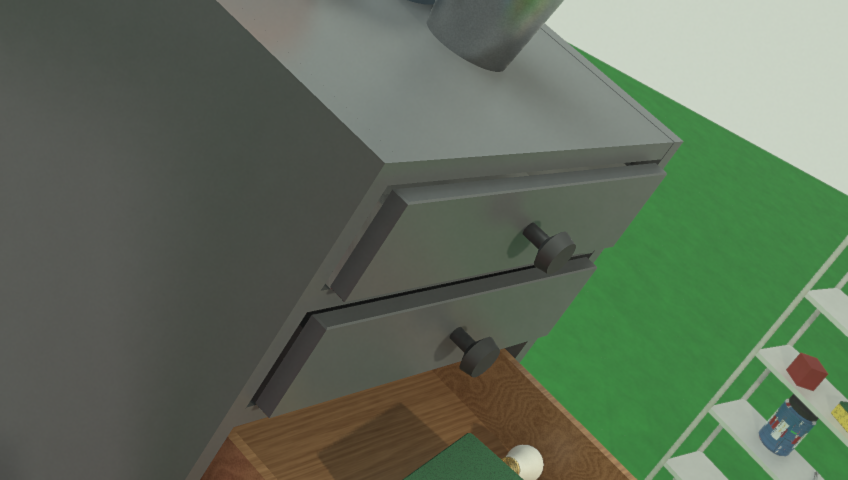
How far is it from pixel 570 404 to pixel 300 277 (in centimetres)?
262.6

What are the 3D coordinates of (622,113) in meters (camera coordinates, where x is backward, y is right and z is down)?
(-0.945, 0.134, -0.085)

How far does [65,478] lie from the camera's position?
818mm

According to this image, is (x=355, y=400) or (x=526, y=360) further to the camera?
(x=526, y=360)

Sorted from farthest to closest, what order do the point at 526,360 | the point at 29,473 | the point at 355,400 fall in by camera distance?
1. the point at 526,360
2. the point at 355,400
3. the point at 29,473

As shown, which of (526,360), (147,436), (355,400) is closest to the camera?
(147,436)

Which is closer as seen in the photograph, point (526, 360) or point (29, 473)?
point (29, 473)

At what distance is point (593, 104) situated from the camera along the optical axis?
926mm

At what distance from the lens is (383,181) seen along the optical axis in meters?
0.684

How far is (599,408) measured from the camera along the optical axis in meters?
3.337

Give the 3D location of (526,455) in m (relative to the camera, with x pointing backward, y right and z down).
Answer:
(-0.986, 0.072, 0.152)

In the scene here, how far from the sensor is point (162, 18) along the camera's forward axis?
0.744m

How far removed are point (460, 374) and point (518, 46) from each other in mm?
288

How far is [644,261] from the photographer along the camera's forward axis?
4.247 m

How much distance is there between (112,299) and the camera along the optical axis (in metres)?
0.784

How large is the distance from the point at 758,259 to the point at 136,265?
4262 mm

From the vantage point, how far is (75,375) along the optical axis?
0.806m

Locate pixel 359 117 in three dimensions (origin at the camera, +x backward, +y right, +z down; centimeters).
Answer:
(-70.1, -3.2, -6.1)

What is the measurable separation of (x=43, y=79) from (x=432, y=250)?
0.246m

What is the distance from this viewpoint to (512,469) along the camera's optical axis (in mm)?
972

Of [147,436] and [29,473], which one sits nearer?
[147,436]

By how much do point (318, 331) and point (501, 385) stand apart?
32.2 cm

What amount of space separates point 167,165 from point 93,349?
0.401ft
